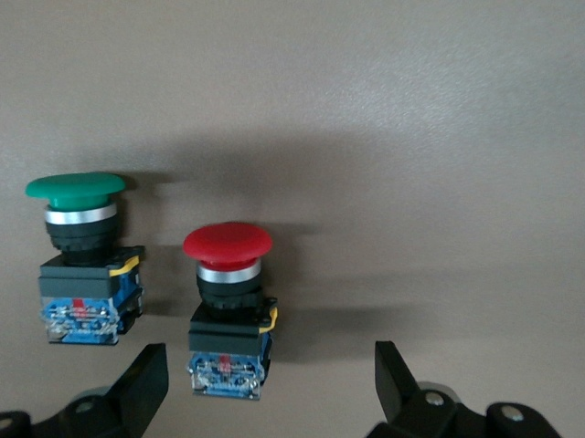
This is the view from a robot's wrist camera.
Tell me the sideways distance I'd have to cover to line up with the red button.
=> 0.7 inches left
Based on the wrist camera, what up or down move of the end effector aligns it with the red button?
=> 2.0 inches up
